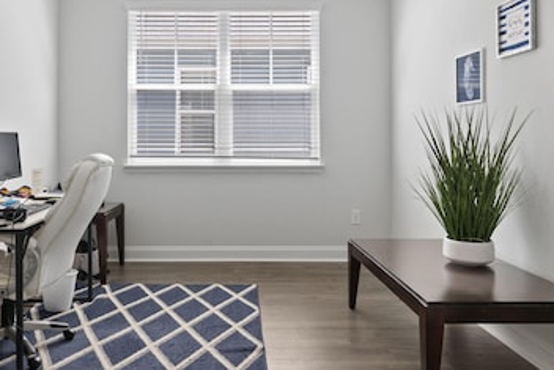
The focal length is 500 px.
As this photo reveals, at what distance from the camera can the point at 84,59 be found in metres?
4.37

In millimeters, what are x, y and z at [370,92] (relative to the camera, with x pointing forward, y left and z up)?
(4670, -847, 865)

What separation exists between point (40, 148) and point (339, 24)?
2855 millimetres

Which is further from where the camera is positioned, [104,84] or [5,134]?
[104,84]

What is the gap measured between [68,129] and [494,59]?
3.47m

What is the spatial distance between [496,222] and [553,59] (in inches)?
33.1

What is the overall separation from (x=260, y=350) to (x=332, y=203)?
85.7 inches

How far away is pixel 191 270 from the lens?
13.9 ft

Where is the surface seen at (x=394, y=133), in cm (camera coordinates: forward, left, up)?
(461, -103, 48)

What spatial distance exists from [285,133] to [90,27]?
2040 mm

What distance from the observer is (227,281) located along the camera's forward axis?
394cm

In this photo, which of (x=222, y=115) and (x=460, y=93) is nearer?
(x=460, y=93)

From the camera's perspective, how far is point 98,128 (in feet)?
14.5

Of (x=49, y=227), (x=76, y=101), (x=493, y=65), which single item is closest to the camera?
(x=49, y=227)

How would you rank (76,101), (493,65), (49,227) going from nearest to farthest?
(49,227), (493,65), (76,101)

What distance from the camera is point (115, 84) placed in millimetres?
4416

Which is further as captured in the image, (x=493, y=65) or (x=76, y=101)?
(x=76, y=101)

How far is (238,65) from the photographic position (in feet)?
14.9

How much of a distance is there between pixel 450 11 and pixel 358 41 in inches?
48.4

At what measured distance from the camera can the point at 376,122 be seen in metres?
4.70

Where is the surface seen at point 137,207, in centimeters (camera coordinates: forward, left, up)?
(449, 127, -19)

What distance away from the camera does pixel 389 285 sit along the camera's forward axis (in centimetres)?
264

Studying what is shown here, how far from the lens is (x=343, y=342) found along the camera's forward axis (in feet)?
9.48
